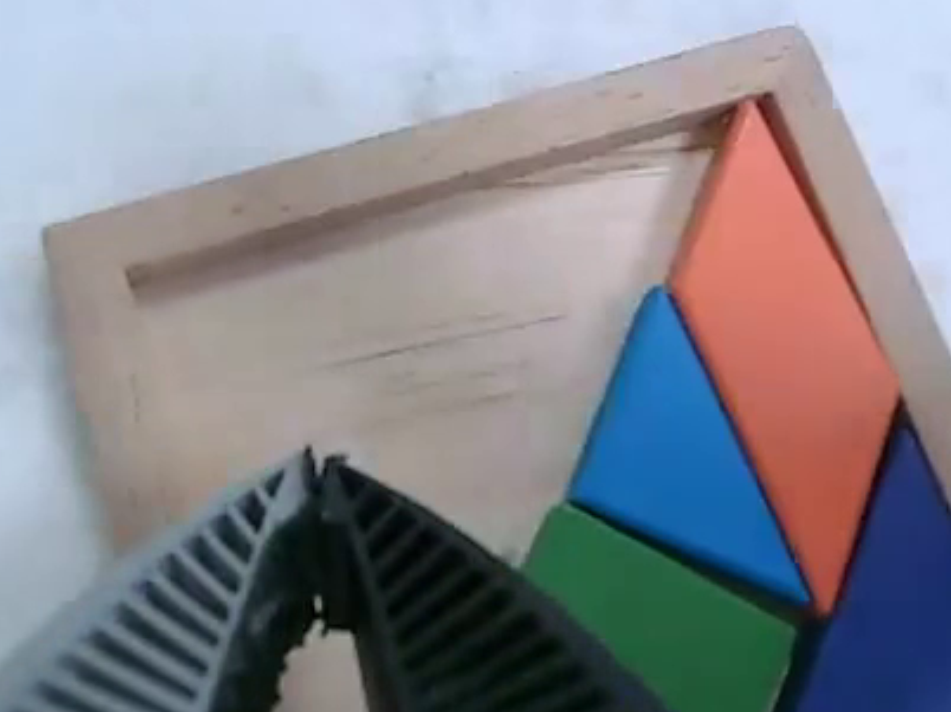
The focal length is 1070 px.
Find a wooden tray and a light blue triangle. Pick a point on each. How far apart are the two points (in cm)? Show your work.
Wooden tray: pixel (408, 299), depth ≈ 16.2 cm
Light blue triangle: pixel (665, 474), depth ≈ 14.7 cm
Gap across the image ≈ 4.3 cm
Depth gap = 16.2 − 14.7 = 1.5 cm
Distance = √(gap across the image² + depth gap²) = √(4.3² + 1.5²) = 4.6 cm
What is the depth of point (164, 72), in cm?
17.2
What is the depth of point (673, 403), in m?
0.150
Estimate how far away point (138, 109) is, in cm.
17.0
